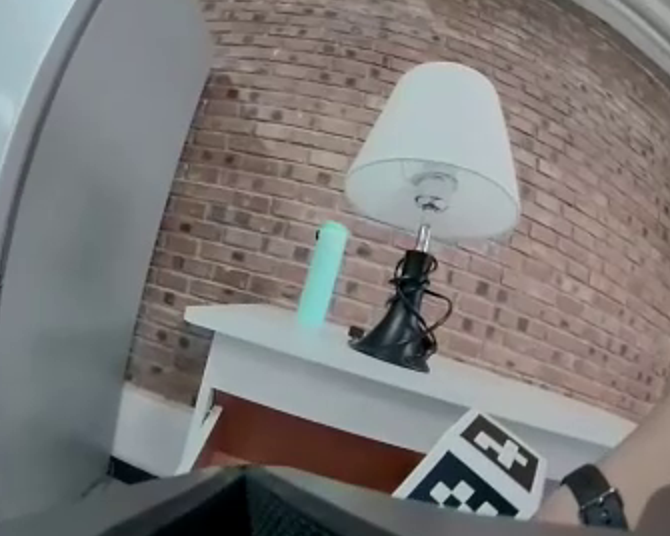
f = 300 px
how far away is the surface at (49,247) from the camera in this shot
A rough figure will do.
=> Roughly 37cm.
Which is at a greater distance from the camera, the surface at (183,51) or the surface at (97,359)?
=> The surface at (183,51).
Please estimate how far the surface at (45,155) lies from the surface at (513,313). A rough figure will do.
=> Roughly 122cm.
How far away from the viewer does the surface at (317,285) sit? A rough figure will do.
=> Roughly 67cm.
